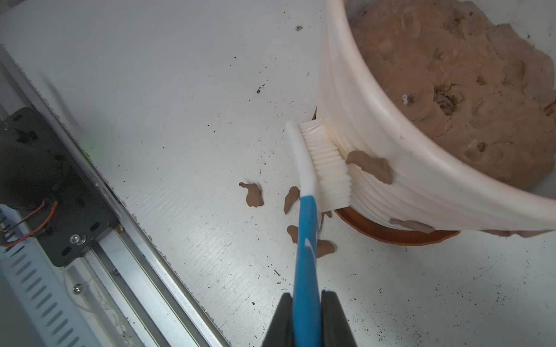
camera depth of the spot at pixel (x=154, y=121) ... 28.0 cm
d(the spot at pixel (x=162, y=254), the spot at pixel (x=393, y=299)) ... 26.0 cm
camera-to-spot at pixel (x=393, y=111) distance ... 7.4 cm
